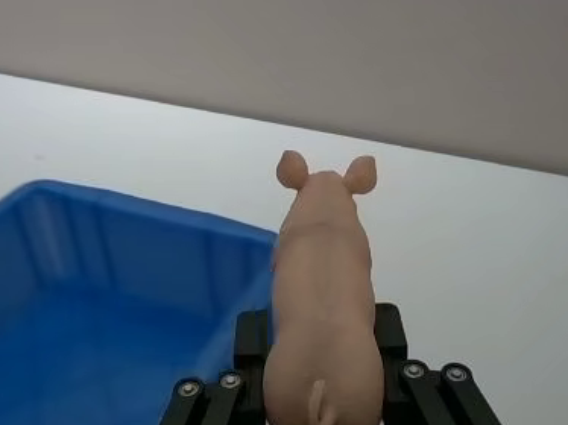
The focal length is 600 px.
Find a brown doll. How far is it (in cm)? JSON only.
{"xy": [322, 375], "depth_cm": 14.2}
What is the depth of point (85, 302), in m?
0.374
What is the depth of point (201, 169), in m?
0.518
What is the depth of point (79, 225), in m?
0.363
